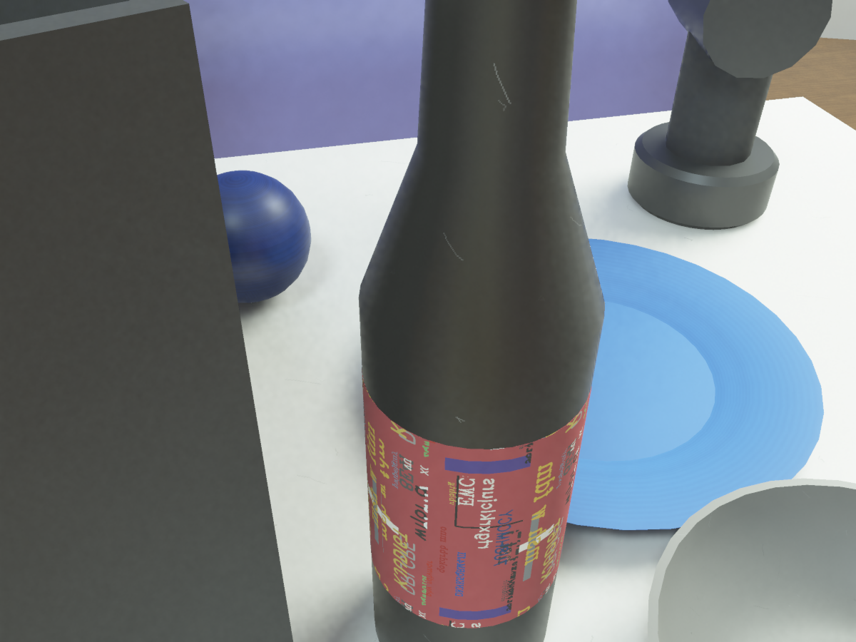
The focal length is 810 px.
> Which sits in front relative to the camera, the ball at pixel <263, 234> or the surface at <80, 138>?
surface at <80, 138>
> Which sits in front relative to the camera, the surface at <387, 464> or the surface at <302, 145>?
surface at <387, 464>
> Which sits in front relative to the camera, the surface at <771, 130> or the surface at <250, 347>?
surface at <250, 347>
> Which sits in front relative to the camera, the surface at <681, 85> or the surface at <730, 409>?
surface at <730, 409>
